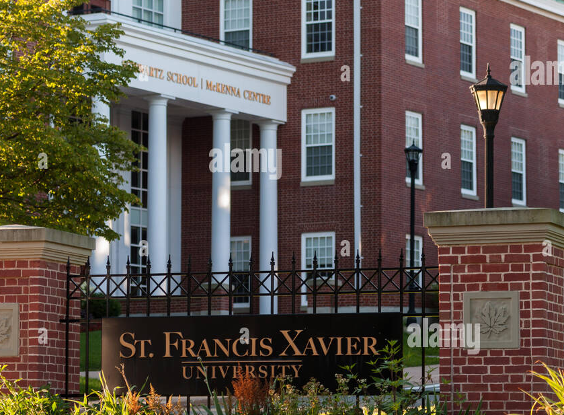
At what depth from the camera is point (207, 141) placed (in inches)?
1662

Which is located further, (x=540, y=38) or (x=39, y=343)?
(x=540, y=38)

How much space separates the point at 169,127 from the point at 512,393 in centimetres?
3237

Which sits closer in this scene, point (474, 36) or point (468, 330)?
point (468, 330)

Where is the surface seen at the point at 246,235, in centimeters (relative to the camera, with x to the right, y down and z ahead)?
(-113, 90, 4228)

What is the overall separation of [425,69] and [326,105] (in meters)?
3.52

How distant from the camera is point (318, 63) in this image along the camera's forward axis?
4116cm

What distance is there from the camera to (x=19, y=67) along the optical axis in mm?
22238

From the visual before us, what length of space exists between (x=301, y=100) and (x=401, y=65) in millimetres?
3259

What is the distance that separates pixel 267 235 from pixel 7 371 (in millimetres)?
28339

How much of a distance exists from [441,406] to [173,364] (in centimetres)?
259

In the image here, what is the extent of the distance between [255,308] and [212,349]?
27.3m

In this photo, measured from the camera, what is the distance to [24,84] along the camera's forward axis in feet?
73.0

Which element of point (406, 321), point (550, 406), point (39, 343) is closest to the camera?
point (550, 406)

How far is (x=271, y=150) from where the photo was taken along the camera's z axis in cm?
4087

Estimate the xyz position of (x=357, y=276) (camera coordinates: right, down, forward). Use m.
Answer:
(0.64, 0.58, 11.37)

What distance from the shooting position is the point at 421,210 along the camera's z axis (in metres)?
41.2

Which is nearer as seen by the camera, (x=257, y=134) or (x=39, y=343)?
(x=39, y=343)

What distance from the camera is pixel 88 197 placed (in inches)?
889

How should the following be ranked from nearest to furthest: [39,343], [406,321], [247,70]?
[39,343] → [406,321] → [247,70]

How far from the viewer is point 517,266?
11048 millimetres

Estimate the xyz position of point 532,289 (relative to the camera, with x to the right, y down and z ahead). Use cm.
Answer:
(205, 67, 1100)

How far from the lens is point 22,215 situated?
2154 cm
